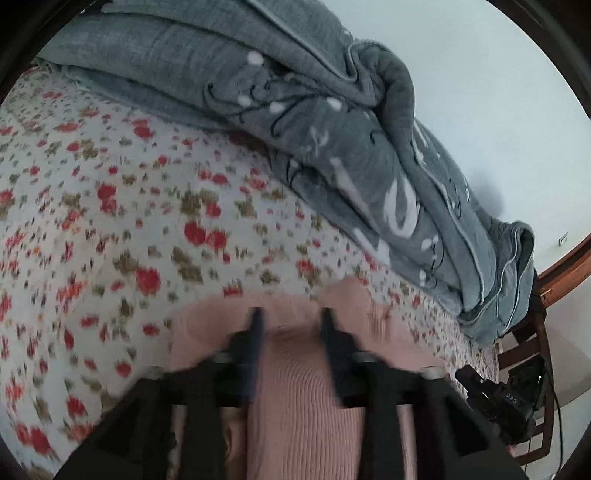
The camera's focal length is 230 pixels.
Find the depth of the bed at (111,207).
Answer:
135 mm
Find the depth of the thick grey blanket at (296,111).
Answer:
201 mm
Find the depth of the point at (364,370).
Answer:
73 mm
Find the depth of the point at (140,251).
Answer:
140 mm
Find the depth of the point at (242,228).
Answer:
216 mm
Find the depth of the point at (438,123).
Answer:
437 mm
